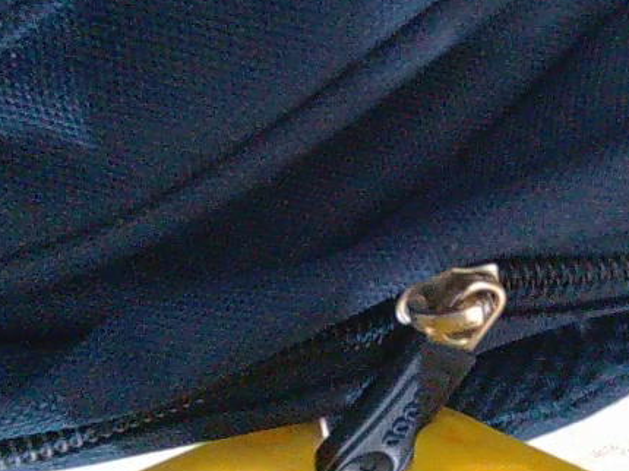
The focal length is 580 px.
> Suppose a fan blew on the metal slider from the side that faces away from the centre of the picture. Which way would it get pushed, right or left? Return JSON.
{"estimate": "left"}
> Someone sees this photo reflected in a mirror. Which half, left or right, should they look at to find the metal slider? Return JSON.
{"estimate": "left"}
